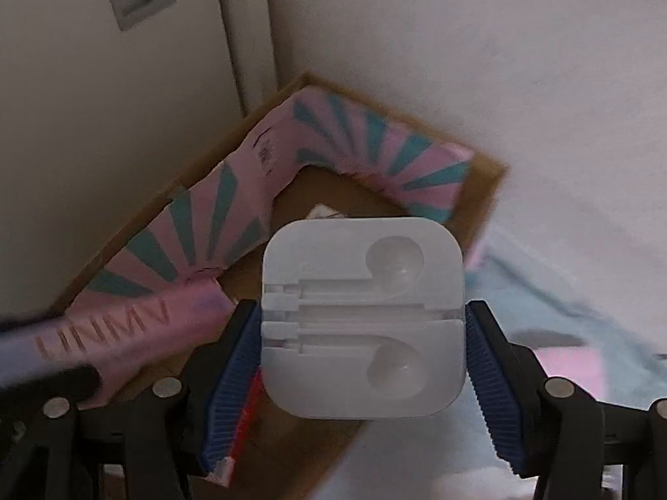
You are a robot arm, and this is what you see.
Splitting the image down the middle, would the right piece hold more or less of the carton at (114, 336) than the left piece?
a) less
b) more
a
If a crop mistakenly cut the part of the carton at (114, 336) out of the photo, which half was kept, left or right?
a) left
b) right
b
